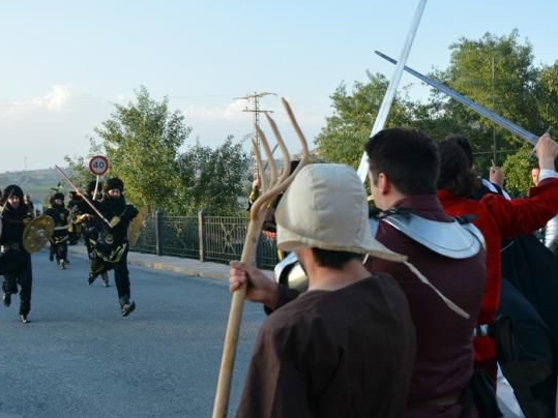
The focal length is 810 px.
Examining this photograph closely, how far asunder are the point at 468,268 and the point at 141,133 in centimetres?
2902

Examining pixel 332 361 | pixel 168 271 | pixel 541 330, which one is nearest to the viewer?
pixel 332 361

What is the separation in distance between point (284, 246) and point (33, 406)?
5.18 meters

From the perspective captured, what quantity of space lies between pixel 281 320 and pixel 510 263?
9.91ft

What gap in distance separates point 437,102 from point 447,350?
29.1 metres

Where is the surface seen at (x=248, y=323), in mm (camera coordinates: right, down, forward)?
(-375, 1444, 10281)

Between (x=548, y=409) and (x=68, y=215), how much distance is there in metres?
15.6

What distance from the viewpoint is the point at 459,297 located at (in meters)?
2.62

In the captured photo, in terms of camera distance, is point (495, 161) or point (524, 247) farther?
point (495, 161)

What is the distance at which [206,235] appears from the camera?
67.5 feet

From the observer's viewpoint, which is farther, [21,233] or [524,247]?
[21,233]

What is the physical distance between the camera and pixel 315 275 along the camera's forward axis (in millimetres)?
2033

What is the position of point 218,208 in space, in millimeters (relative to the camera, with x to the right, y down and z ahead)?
(-2233, -3, 31095)

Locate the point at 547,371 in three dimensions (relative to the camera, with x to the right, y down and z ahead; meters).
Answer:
(1.30, 0.79, 3.82)

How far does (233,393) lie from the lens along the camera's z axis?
6.78m

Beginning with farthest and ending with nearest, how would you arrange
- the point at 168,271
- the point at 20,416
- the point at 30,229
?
1. the point at 168,271
2. the point at 30,229
3. the point at 20,416

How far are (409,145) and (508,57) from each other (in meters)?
28.0

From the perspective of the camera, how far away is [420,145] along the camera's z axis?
109 inches

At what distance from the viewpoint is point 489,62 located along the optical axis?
1154 inches

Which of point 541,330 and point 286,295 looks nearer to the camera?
point 286,295

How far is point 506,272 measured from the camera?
14.8ft

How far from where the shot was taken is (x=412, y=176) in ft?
9.00

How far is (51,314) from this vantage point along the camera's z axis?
38.8 ft
